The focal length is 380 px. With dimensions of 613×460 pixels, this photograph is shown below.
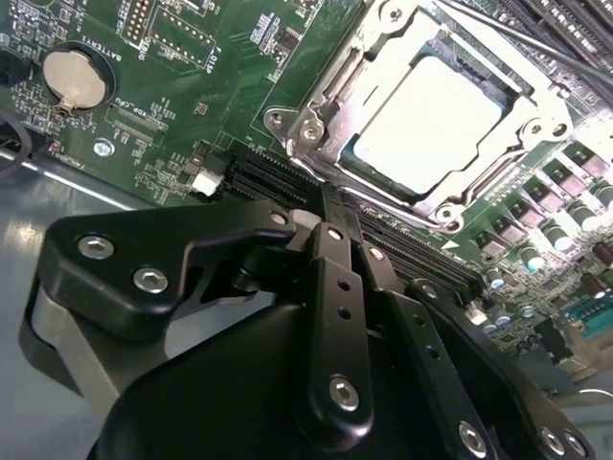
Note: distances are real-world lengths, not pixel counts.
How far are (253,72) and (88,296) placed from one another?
9.6 centimetres

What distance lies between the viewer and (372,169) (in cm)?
15.3

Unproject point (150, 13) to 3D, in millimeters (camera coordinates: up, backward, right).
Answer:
(69, -121, -49)

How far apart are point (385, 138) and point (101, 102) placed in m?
0.103

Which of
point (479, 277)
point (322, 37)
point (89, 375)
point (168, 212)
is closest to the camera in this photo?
point (89, 375)

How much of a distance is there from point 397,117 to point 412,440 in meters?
0.103

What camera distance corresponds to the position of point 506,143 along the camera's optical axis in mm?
148

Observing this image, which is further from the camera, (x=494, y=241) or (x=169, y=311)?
(x=494, y=241)

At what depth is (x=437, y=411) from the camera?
6.7 centimetres

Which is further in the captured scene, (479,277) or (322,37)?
(479,277)

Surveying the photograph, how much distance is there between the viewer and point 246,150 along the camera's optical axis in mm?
147

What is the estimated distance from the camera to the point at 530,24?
121 millimetres

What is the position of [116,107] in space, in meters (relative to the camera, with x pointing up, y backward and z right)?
(0.045, -0.140, -0.070)

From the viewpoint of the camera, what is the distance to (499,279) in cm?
18.6

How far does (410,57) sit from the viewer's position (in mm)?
123

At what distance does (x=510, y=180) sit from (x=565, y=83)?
41mm

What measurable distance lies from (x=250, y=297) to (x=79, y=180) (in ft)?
0.316

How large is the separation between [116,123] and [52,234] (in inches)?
3.55

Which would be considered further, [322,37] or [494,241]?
[494,241]

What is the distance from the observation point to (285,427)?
0.060 metres

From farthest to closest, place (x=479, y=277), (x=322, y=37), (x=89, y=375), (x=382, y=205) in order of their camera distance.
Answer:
(x=479, y=277) → (x=382, y=205) → (x=322, y=37) → (x=89, y=375)

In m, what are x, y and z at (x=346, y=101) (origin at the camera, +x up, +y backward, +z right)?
(0.044, -0.132, 0.014)

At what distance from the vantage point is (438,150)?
0.470 feet
